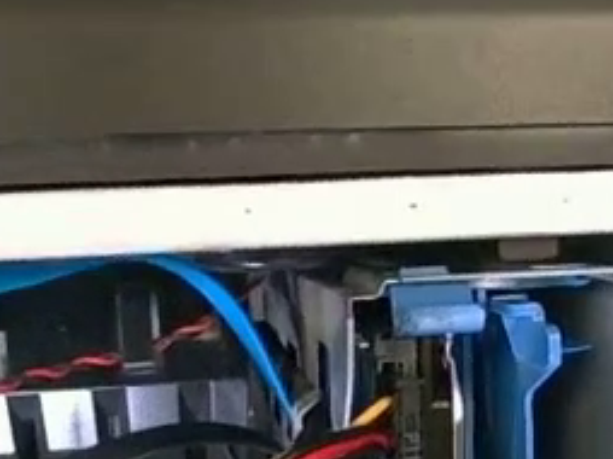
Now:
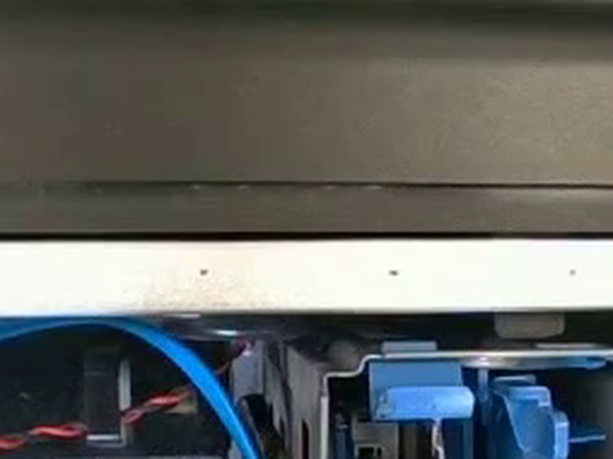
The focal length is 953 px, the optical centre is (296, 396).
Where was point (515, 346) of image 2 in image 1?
[514, 268]
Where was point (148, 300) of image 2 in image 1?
[192, 239]
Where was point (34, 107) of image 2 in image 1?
[93, 69]
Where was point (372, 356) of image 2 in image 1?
[391, 280]
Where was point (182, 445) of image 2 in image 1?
[207, 369]
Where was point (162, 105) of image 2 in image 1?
[206, 63]
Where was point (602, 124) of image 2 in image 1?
[589, 69]
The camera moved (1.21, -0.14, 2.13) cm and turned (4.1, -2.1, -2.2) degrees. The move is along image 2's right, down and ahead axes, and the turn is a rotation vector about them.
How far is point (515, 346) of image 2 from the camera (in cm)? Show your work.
Match in image 1: (514, 268)
Lens distortion: small
Corrected for the turn = (514, 268) rotated by (-4.1, 2.1, 2.2) degrees = (553, 345)
Parallax in x = 553 - 515 = 38 px
Pixels from centre = 553 - 296 = 257 px
Depth = (focal length · move right - pixels from centre · move ahead) / parallax = (953 · 1.21 - 257 · 2.13) / 38 = (1153.13 - 547.41) / 38 = 605.72 / 38 = 15.9 cm
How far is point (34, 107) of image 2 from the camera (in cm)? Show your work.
Match in image 1: (93, 69)
Lens distortion: small
Corrected for the turn = (93, 69) rotated by (-4.1, 2.1, 2.2) degrees = (144, 139)
Parallax in x = 144 - 34 = 110 px
Pixels from centre = 144 - 296 = -152 px
Depth = (focal length · move right - pixels from centre · move ahead) / parallax = (953 · 1.21 - (-152) · 2.13) / 110 = (1153.13 - (-323.76)) / 110 = 1476.89 / 110 = 13.4 cm
